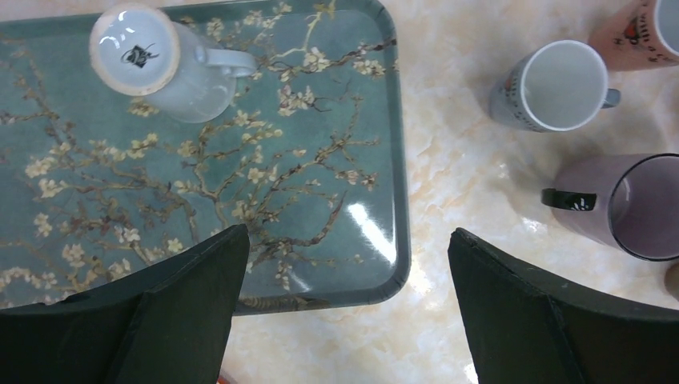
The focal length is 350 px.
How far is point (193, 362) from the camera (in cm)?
9.8
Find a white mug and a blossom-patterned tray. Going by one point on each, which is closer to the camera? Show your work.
White mug: pixel (158, 63), depth ≈ 25.1 cm
Blossom-patterned tray: pixel (128, 182), depth ≈ 35.2 cm
Compare the depths: 25.1 < 35.2
Closer: white mug
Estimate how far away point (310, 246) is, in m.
0.362
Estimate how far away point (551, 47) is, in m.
0.262
